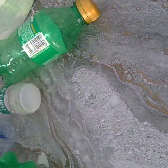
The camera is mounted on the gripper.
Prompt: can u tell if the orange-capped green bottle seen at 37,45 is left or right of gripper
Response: Left.

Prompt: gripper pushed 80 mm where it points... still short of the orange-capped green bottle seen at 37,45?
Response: Yes.

